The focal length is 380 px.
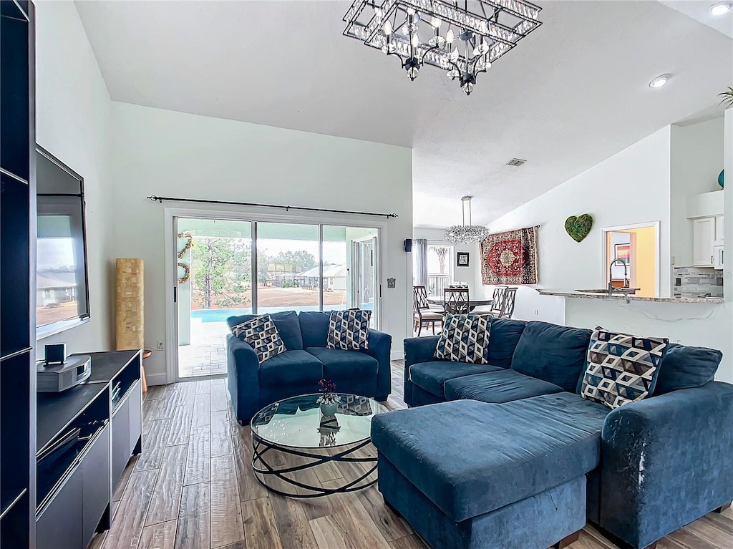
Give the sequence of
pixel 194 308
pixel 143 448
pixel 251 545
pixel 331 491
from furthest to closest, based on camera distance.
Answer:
pixel 194 308 > pixel 143 448 > pixel 331 491 > pixel 251 545

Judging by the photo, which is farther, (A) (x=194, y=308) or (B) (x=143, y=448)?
(A) (x=194, y=308)

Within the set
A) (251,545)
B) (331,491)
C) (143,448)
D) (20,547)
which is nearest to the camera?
(20,547)

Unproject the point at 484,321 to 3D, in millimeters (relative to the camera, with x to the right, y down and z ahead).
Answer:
(1032, 405, 3326)

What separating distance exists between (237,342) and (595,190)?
20.3ft

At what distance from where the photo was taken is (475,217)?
27.8 feet

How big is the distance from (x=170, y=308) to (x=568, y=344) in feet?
13.2

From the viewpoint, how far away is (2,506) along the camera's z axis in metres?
1.02

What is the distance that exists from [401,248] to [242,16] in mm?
3317

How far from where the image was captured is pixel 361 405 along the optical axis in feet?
8.95

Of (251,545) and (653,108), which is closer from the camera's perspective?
(251,545)

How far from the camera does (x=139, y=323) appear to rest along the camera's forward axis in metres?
3.92

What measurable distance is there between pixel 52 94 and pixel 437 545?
3.31m

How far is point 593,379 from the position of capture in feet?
7.30

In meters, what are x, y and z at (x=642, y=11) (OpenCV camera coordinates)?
(2.36, -2.25, 3.26)

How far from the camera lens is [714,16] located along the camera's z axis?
3074mm

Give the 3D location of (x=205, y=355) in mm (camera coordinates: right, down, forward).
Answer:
(-2023, 1014, 4785)

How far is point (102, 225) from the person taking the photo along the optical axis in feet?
12.2

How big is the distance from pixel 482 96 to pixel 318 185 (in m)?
2.23

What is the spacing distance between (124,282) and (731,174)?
535 centimetres

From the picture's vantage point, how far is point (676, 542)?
1734 millimetres

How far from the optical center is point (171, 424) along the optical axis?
10.3 feet

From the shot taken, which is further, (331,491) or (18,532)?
(331,491)
